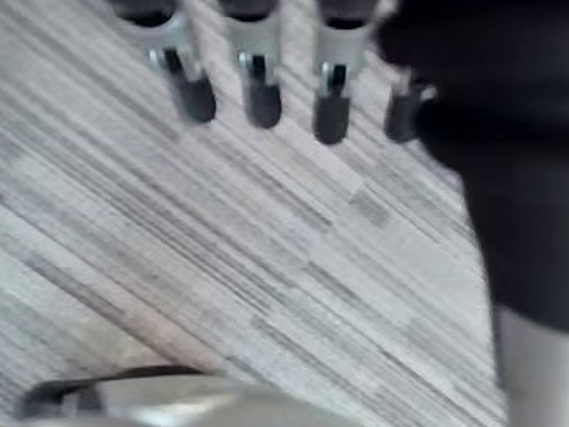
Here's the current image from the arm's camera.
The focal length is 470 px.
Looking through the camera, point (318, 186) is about 62.6 cm away.
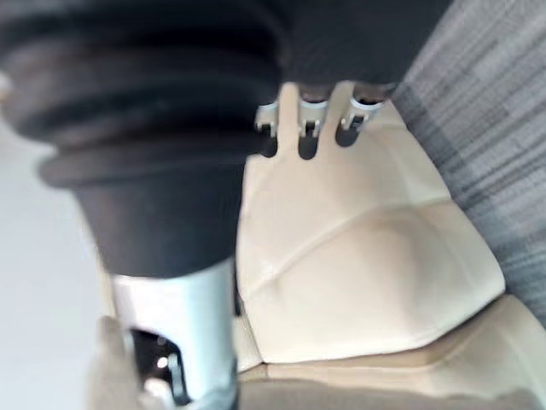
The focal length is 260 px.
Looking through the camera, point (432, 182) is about 48.7 cm away.
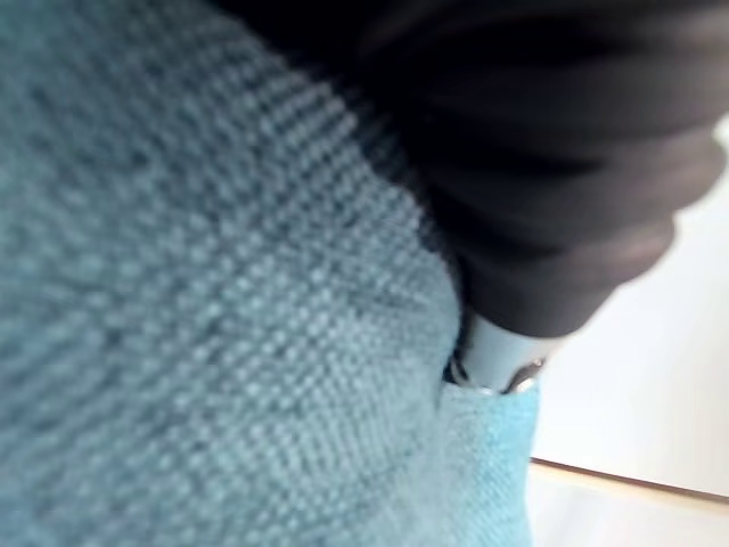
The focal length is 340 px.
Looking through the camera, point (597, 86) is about 3.6 cm away.
